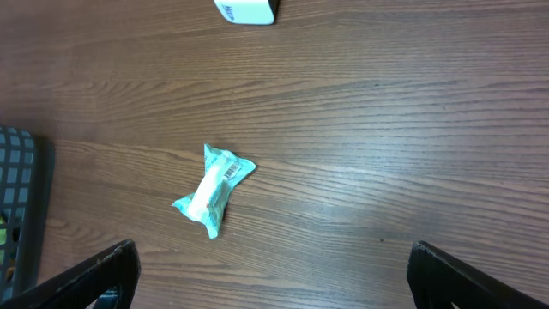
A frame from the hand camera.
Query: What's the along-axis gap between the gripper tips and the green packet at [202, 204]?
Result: about 24.7 cm
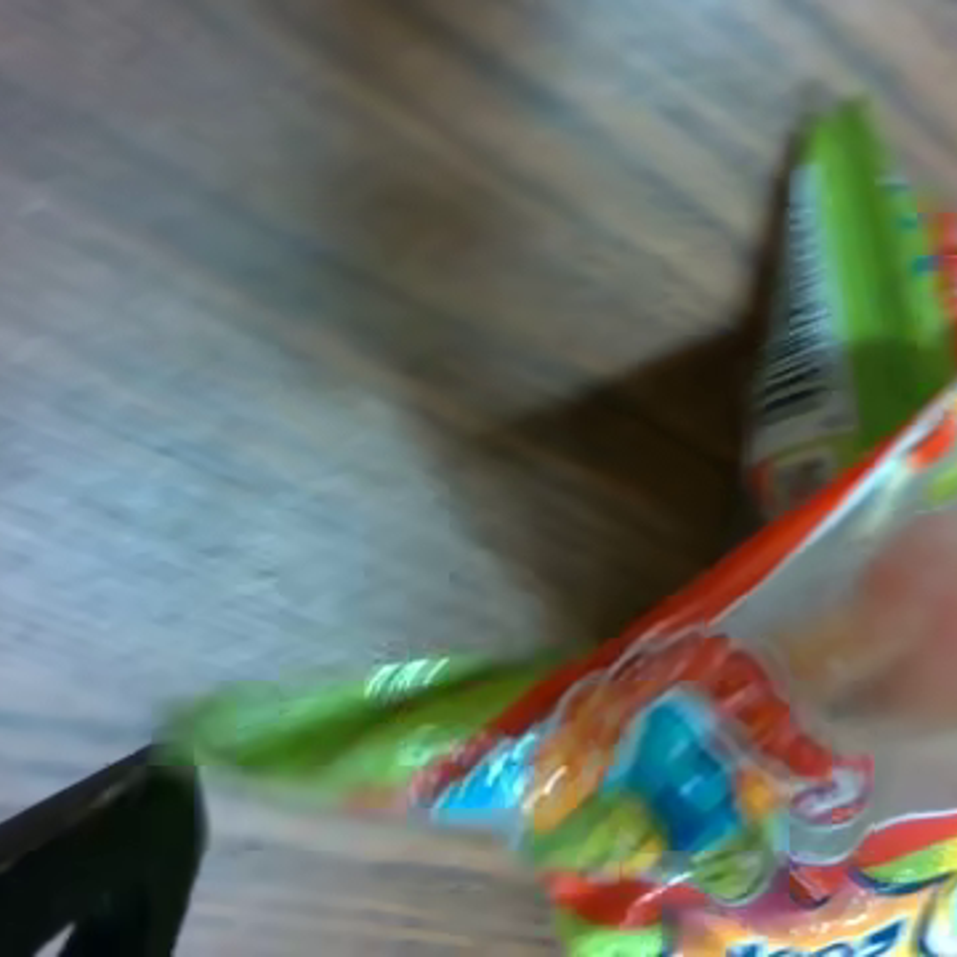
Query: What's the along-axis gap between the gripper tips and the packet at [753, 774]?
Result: about 2.2 cm
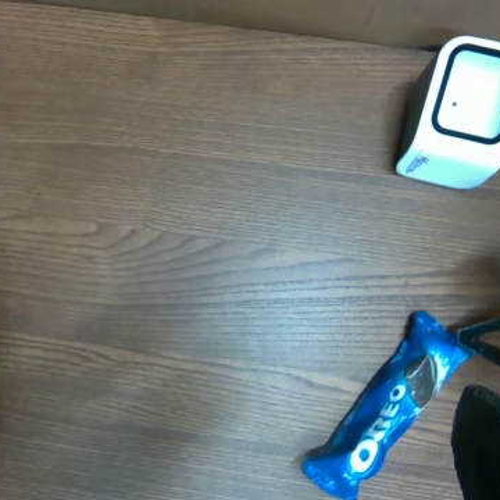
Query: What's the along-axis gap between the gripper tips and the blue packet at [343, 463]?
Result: about 20.7 cm
